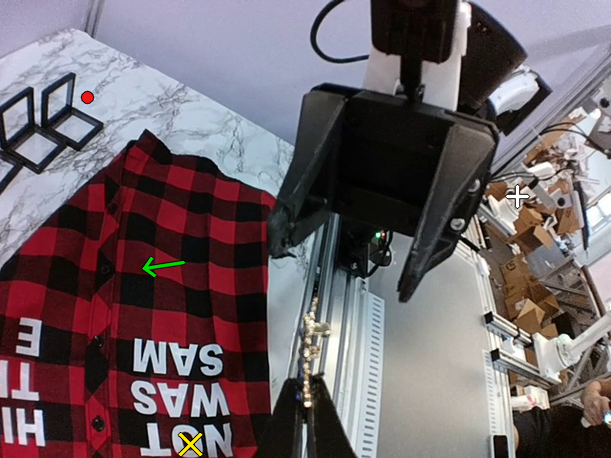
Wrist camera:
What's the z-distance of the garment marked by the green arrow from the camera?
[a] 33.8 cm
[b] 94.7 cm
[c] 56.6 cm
[a] 33.8 cm
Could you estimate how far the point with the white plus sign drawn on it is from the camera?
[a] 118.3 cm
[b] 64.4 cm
[a] 118.3 cm
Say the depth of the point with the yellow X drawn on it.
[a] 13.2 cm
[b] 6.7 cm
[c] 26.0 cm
[c] 26.0 cm
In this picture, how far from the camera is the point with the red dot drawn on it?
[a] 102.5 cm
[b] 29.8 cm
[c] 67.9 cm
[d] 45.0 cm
[d] 45.0 cm
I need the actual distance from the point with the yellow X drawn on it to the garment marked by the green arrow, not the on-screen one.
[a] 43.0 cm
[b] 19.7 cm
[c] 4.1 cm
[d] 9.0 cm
[b] 19.7 cm
